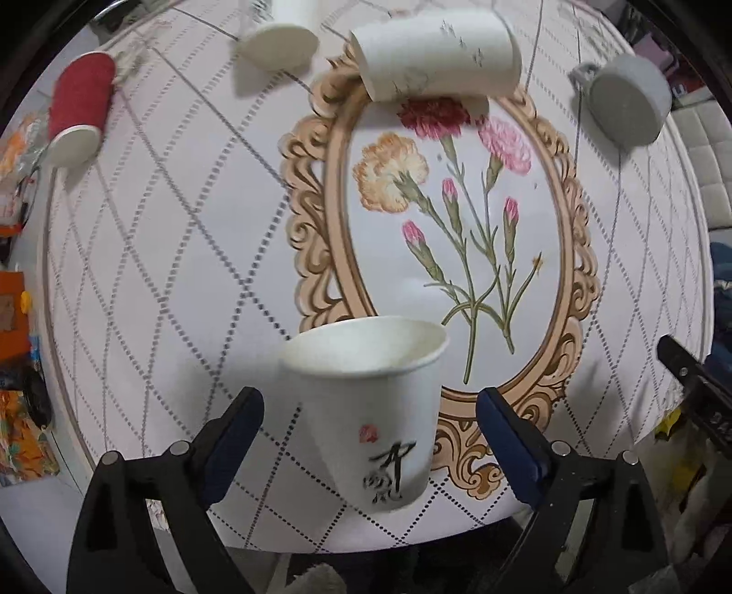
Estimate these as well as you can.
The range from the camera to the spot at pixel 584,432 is 17 cm.
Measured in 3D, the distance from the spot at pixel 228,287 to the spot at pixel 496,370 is 17 cm.
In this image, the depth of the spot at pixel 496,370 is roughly 16 cm.
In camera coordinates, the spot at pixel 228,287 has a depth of 15 cm.
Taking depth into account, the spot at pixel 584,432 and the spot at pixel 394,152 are 26 cm apart.
